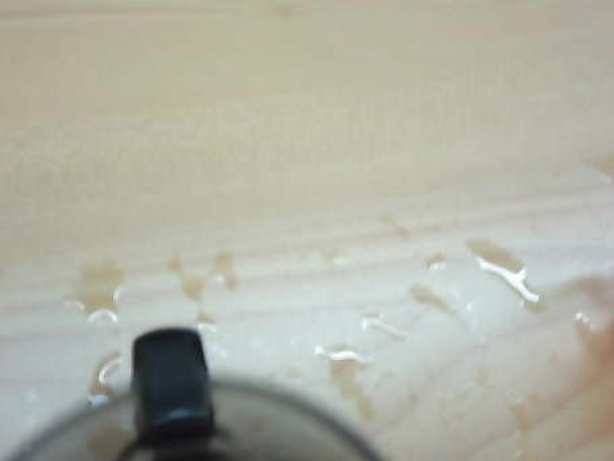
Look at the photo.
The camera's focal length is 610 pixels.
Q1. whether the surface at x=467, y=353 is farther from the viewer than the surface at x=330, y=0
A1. No

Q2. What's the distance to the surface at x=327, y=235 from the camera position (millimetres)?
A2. 180

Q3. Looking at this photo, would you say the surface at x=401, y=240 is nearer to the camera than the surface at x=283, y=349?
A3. No

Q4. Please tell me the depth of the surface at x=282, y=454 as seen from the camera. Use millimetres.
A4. 137

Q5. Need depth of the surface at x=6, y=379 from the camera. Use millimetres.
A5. 140

